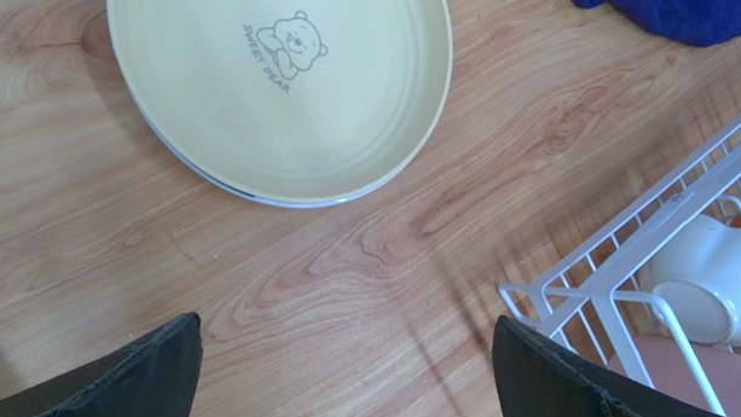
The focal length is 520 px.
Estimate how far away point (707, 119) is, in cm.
45.6
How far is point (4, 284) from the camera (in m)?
0.275
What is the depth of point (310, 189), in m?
0.308
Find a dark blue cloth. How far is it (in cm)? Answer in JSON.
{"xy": [698, 7], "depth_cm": 42.3}
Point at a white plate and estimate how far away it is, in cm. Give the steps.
Pixel: (287, 64)
Endpoints: (131, 89), (447, 89)
Span in pixels = 447 - 131 = 316 px
Real span ≈ 18.4 cm
Distance = focal length × real span / span in pixels = 520 × 18.4 / 316 = 30.3 cm
